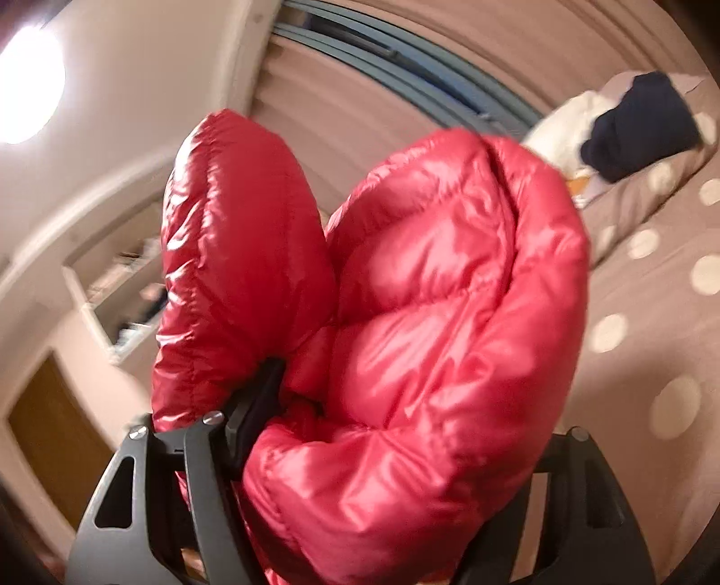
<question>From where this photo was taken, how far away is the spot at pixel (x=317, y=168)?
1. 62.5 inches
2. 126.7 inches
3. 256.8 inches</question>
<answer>1.</answer>
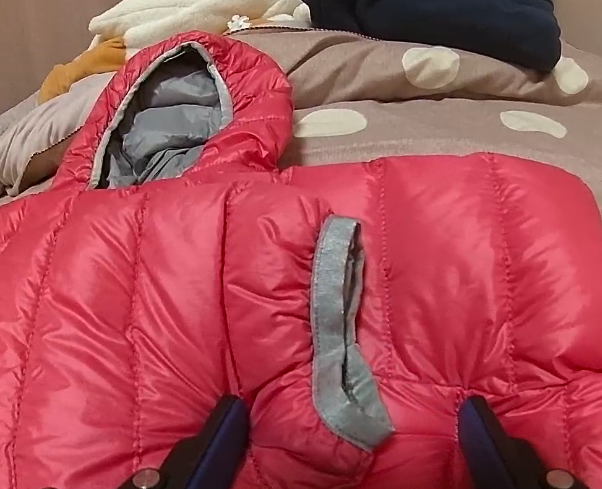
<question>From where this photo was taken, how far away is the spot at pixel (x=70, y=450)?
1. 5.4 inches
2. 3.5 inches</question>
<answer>2.</answer>
